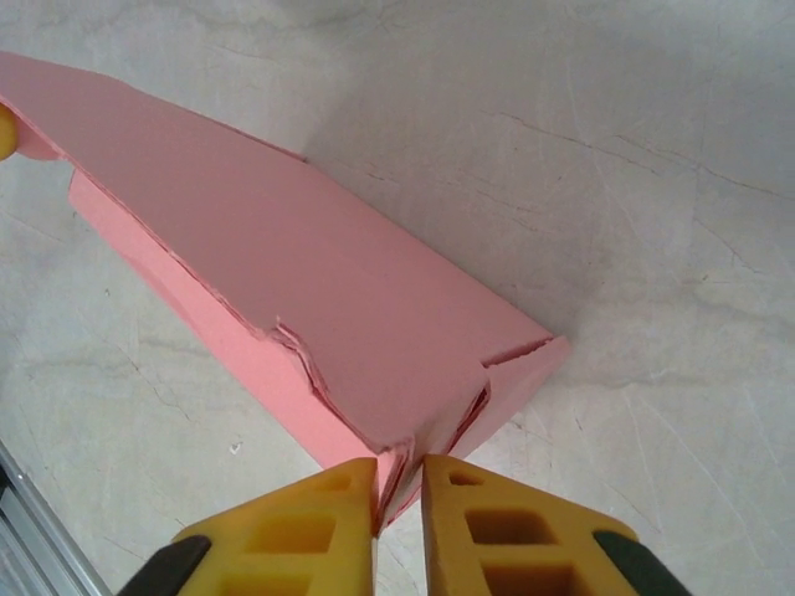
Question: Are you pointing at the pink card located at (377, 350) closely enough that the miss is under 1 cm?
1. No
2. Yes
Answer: 1

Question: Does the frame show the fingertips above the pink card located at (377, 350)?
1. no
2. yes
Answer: 1

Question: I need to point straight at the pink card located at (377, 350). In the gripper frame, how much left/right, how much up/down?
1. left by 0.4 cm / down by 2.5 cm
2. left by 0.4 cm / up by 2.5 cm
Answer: 2

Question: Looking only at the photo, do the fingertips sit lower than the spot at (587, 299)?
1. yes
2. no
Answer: 1

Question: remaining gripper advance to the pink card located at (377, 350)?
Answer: 0.7 cm

